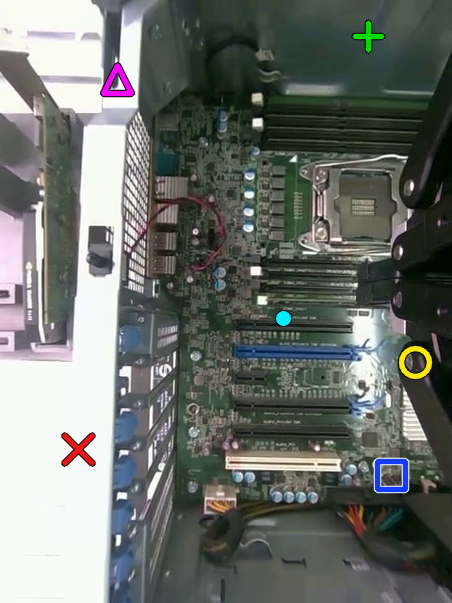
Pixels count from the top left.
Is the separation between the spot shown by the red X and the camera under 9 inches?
yes

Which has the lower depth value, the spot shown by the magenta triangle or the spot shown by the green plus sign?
spot shown by the magenta triangle

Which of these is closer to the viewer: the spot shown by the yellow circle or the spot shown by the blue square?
spot shown by the yellow circle

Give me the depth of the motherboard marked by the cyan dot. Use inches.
11.4

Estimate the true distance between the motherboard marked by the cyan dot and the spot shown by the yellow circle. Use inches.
7.9

